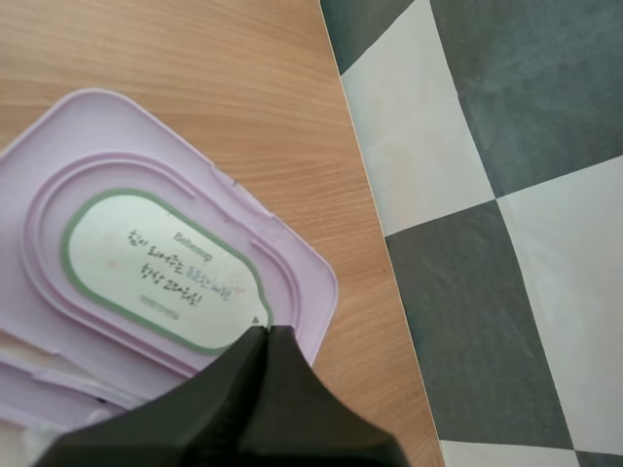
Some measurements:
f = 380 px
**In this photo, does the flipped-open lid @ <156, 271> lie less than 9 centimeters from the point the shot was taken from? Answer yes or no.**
no

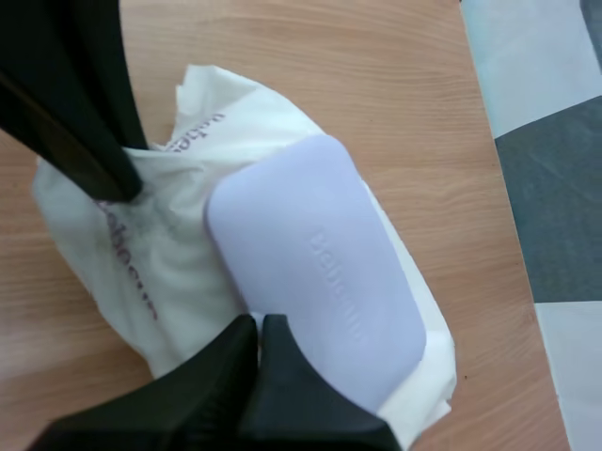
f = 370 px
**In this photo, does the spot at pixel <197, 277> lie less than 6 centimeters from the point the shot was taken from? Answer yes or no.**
no

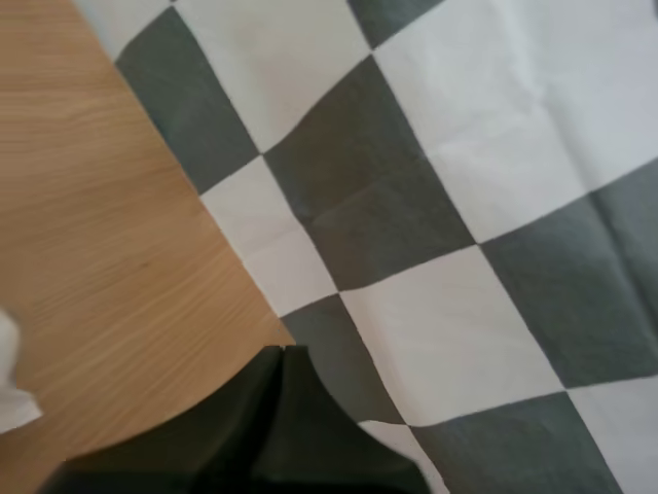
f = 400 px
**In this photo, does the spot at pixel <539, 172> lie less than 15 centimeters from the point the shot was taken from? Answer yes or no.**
no

